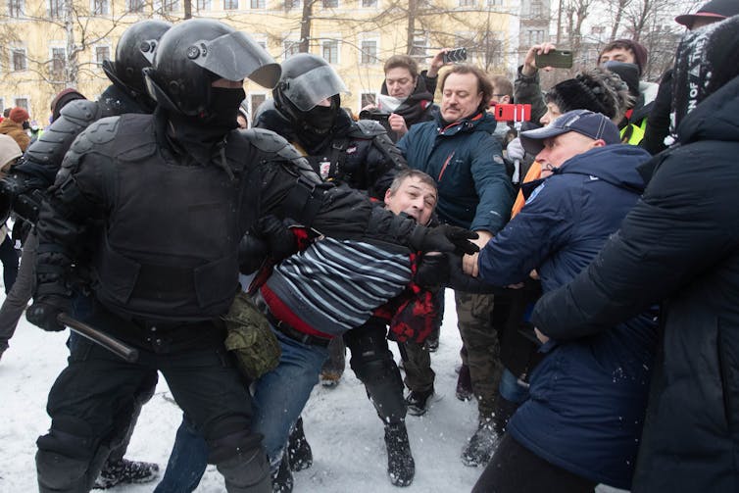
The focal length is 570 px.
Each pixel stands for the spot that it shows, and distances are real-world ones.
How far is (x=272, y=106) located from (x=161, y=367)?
1749mm

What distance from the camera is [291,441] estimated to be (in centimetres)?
288

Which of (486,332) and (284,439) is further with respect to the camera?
(486,332)

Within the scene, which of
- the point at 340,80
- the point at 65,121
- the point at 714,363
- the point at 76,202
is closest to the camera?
the point at 714,363

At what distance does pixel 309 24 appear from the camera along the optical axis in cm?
1493

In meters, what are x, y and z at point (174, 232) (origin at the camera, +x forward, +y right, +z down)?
(1.88, -0.64, -0.05)

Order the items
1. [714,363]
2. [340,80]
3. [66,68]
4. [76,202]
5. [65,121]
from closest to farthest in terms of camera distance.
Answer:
[714,363], [76,202], [65,121], [340,80], [66,68]

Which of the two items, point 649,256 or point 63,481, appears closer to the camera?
point 649,256

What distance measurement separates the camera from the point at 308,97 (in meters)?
3.04

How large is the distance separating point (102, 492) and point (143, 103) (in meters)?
1.78

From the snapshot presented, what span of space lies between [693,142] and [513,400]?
180 cm

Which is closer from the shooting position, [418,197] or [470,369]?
[418,197]

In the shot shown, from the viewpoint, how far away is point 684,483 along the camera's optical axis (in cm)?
135

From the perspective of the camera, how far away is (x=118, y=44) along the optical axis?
2537mm

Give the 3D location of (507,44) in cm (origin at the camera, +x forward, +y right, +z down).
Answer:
(1967, 476, -698)

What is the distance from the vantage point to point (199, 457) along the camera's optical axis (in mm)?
2283

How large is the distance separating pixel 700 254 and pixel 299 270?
1.57 metres

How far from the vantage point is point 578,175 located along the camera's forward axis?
6.06 feet

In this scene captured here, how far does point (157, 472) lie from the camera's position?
276cm

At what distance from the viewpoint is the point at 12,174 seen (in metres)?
2.46

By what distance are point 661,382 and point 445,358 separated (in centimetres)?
301

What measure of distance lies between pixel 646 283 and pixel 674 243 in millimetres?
133

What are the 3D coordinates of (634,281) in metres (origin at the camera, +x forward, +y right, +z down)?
(1.42, 0.66, 0.09)
